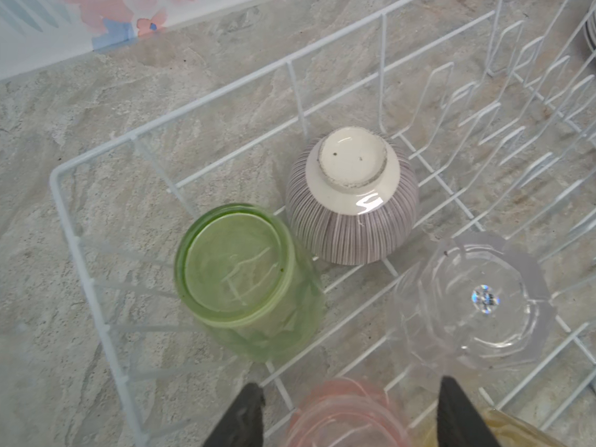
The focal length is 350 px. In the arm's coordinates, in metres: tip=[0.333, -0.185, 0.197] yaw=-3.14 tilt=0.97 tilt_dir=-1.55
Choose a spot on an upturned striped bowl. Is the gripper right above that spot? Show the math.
Upturned striped bowl: at (353, 197)
Where the gripper would land: (345, 404)
Offset right in the image ≈ 0.006 m
Offset up in the image ≈ 0.117 m
Image right, in the arm's axes = (cos(yaw), sin(yaw)) = (cos(-3.14), sin(-3.14)) = (-1.000, -0.002)
Image up, in the arm's axes = (-sin(yaw), cos(yaw)) = (0.002, -1.000)
Move = offset right · image right + offset up · image up = 0.006 · (-1.000, -0.002) + 0.117 · (0.002, -1.000) = (-0.006, -0.117) m
New position = tip + move = (0.333, -0.185) + (-0.006, -0.117) = (0.327, -0.302) m
Length of the move = √((-0.006)² + (-0.117)²) = 0.117 m
Lined up (within 0.02 m)? 0.117 ≥ 0.02, so no
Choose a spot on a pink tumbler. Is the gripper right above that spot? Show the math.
Pink tumbler: at (345, 442)
Where the gripper would land: (345, 404)
Offset right in the image ≈ 0.000 m
Offset up in the image ≈ -0.013 m
Image right, in the arm's axes = (cos(yaw), sin(yaw)) = (cos(-3.14), sin(-3.14)) = (-1.000, -0.002)
Image up, in the arm's axes = (-sin(yaw), cos(yaw)) = (0.002, -1.000)
Move = offset right · image right + offset up · image up = 0.000 · (-1.000, -0.002) + (-0.013) · (0.002, -1.000) = (0.000, 0.013) m
New position = tip + move = (0.333, -0.185) + (0.000, 0.013) = (0.333, -0.172) m
Length of the move = √(0.000² + 0.013²) = 0.013 m
Lined up (within 0.02 m)? 0.013 < 0.02, so yes
